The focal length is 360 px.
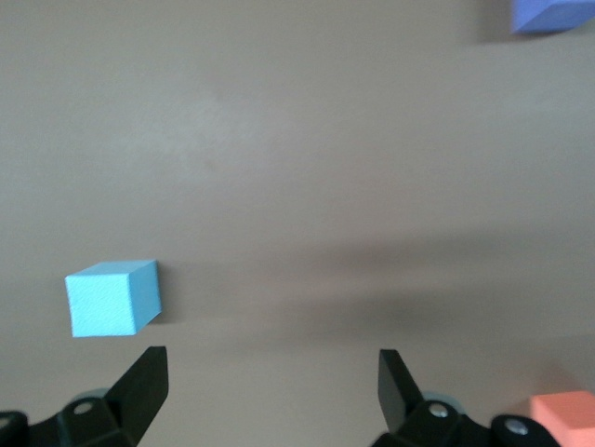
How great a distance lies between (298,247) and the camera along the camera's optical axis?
38.7cm

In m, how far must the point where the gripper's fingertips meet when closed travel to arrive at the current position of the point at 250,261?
0.231

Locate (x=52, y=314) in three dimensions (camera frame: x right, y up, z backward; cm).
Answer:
(-27.8, -10.0, -40.0)

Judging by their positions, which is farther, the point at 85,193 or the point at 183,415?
the point at 183,415

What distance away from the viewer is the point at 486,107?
1.209 feet

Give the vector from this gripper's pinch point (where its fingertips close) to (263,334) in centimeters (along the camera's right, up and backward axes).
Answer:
(-3.0, -6.2, -23.6)

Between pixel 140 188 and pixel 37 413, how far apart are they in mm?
292

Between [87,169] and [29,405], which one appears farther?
[29,405]

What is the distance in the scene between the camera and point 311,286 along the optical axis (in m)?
0.393

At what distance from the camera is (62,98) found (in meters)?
0.371

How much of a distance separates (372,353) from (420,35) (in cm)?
33.9

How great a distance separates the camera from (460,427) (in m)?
0.100

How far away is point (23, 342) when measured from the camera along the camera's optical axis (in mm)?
404

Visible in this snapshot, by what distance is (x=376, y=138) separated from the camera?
14.69 inches

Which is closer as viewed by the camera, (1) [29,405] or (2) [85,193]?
(2) [85,193]

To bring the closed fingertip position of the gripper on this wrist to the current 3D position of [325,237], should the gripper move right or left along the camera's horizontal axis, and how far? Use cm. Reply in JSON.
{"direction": "right", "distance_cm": 3.9}

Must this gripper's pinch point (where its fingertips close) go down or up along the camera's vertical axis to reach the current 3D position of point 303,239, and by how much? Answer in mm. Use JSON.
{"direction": "up", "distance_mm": 44}

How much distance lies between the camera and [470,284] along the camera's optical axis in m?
0.391

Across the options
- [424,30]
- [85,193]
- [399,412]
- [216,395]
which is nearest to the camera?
[399,412]

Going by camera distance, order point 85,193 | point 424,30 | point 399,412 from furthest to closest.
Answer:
point 85,193, point 424,30, point 399,412

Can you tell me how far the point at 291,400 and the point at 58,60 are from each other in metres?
0.442

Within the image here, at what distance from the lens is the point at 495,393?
40.6 centimetres

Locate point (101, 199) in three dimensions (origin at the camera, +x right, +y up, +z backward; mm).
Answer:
(-213, 27, -384)

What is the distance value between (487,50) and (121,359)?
20.29 inches

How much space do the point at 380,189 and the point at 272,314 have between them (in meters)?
0.179

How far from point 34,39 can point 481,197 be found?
49.1 cm

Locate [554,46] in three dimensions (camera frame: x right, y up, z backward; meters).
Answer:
(0.258, 0.181, -0.361)
